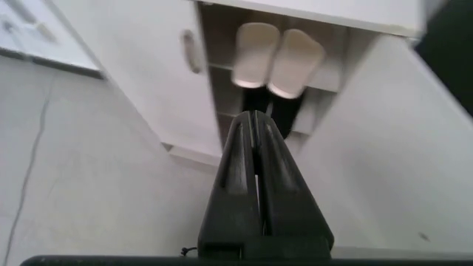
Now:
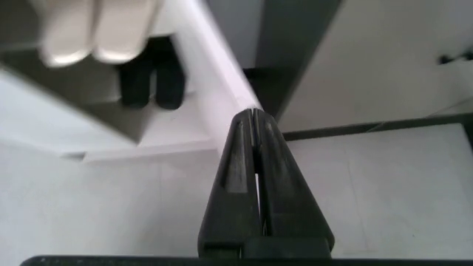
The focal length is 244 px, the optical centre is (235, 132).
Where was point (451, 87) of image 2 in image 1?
out of view
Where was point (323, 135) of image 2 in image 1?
hidden
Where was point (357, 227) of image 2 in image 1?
out of view
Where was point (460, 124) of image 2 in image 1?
out of view
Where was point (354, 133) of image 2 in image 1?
hidden
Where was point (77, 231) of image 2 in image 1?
[144, 209]
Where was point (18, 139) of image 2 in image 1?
[155, 121]
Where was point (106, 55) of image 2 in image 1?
[275, 90]
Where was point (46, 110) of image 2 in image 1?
[200, 110]
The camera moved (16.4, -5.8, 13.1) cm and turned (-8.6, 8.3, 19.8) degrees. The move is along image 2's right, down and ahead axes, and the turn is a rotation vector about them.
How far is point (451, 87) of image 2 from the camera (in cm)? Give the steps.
In image 1: out of view, so can't triangulate
Estimated depth ≈ 61.6 cm
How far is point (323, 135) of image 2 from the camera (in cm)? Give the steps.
In image 1: hidden, so can't triangulate
Estimated depth ≈ 99.3 cm
